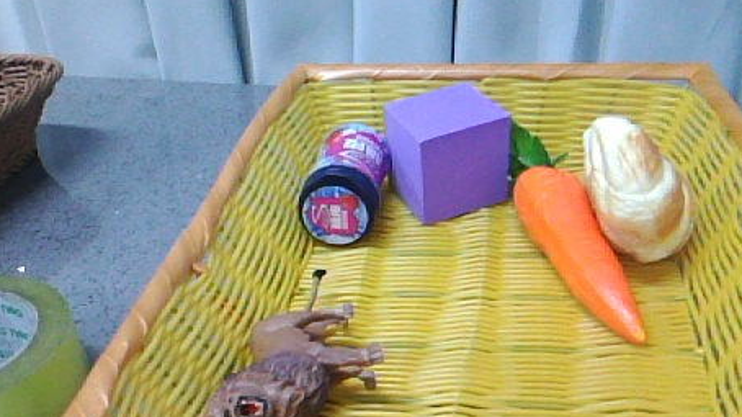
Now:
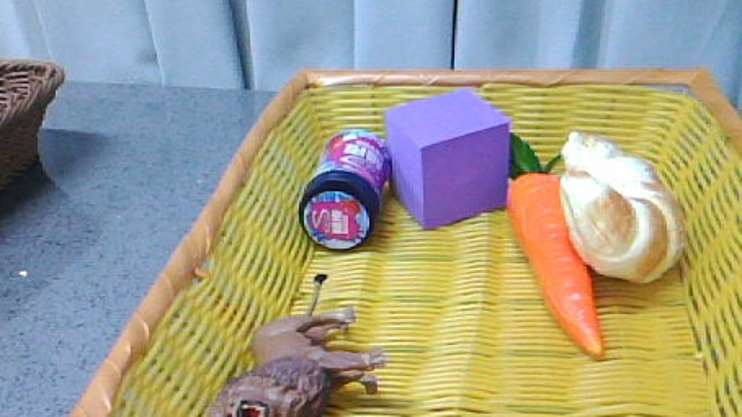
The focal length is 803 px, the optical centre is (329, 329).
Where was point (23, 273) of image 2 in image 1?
[21, 269]
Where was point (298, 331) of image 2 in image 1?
[297, 326]
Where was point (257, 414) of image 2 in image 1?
[255, 410]
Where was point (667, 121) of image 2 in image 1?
[668, 116]
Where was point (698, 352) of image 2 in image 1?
[699, 347]
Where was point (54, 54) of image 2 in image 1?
[53, 49]
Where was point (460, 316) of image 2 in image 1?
[459, 311]
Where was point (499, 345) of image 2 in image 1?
[499, 341]
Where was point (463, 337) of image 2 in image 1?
[462, 333]
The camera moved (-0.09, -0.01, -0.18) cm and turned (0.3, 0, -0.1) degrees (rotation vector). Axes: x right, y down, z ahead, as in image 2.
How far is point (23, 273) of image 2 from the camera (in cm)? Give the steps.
Same point in image 1: (21, 269)
Lens distortion: small
With the camera's turn undone = (21, 269) rotated by (-0.3, 0, 0.1) degrees = (21, 273)
Parallax in x = 21 - 23 = -2 px, too small to triangulate
Depth ≈ 51.1 cm
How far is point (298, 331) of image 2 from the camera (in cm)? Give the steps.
Same point in image 1: (297, 326)
Lens distortion: small
With the camera's turn undone = (297, 326) rotated by (-0.3, 0, 0.1) degrees = (297, 330)
Parallax in x = 297 - 298 = -1 px, too small to triangulate
Depth ≈ 38.7 cm
